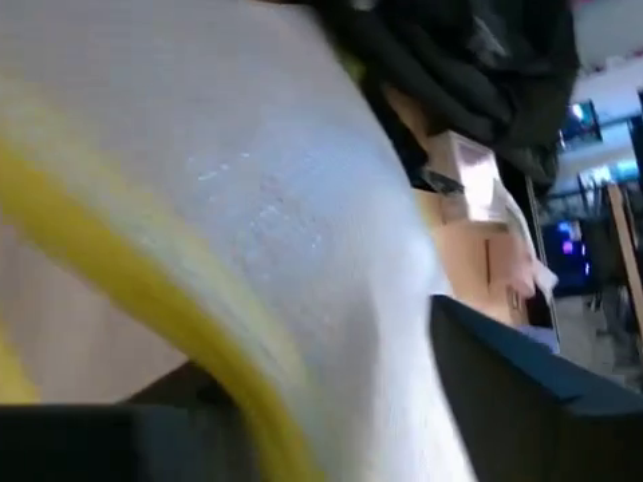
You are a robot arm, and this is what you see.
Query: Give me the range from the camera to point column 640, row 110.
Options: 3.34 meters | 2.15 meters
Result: 3.34 meters
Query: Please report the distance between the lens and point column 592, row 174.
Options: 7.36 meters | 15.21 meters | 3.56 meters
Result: 3.56 meters
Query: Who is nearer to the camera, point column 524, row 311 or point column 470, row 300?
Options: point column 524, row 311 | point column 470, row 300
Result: point column 470, row 300
